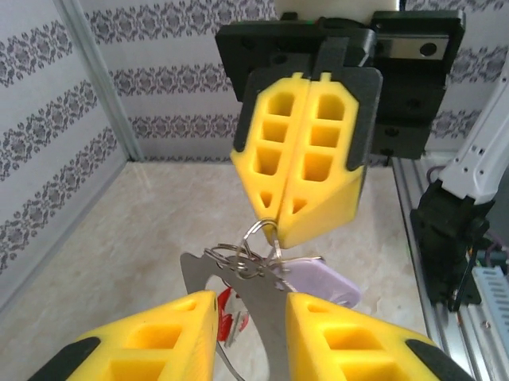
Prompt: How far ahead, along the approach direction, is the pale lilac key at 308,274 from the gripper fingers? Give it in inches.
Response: 0.8 inches

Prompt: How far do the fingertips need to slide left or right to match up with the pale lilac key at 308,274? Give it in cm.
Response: right: 2.1 centimetres

